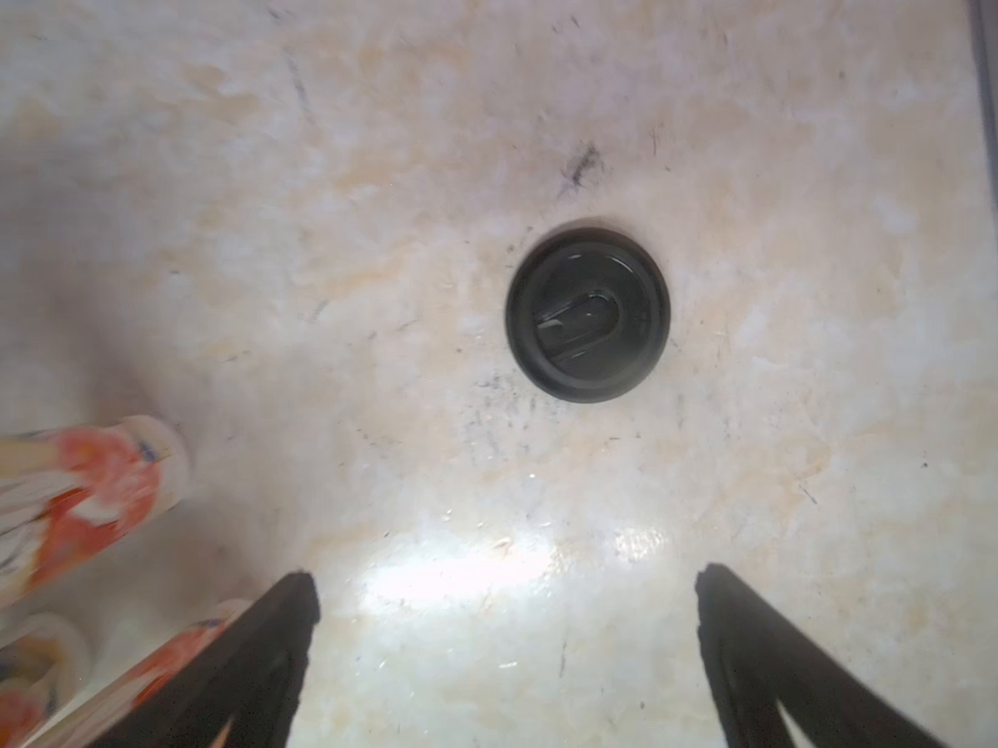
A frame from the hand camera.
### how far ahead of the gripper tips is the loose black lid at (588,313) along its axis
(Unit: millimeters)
About 147 millimeters, forward only.

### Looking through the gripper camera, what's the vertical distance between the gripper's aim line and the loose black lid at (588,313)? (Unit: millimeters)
Approximately 13 millimeters up.

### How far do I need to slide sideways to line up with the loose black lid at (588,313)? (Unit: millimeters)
Close to 44 millimeters right.

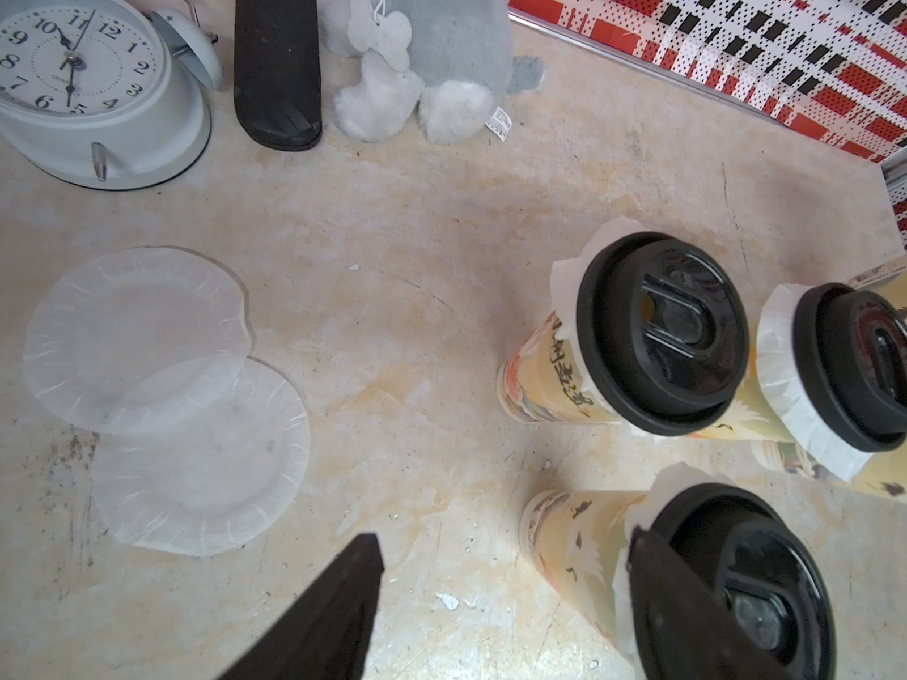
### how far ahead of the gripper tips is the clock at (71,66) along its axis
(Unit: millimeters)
About 225 millimeters, forward only.

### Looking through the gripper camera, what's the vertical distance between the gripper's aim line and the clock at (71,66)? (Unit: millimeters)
Approximately 121 millimeters up.

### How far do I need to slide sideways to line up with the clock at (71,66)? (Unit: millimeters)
Close to 273 millimeters left.

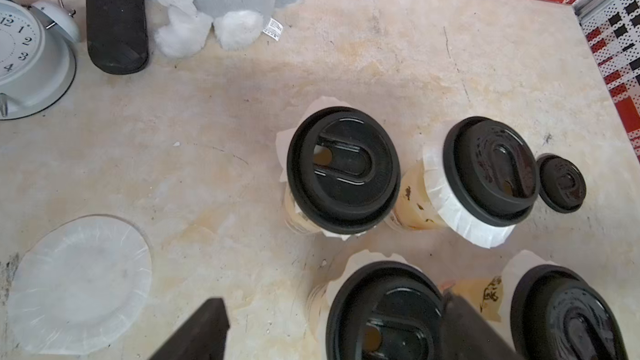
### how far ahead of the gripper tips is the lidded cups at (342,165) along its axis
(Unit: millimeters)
About 125 millimeters, forward only.

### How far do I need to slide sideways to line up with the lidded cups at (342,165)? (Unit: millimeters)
Close to 7 millimeters right.

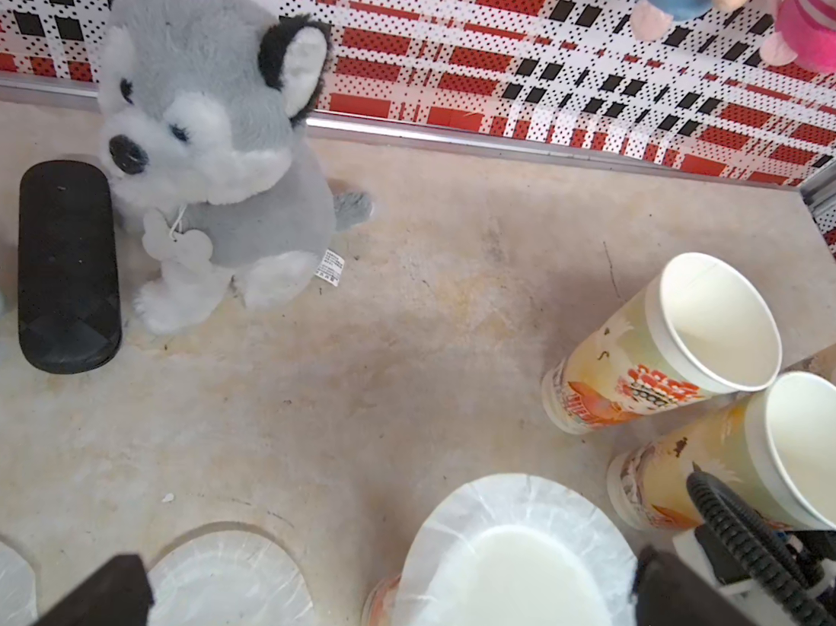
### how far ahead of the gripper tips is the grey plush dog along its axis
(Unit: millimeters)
About 207 millimeters, forward only.

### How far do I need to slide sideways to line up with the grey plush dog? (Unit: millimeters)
Close to 95 millimeters left.

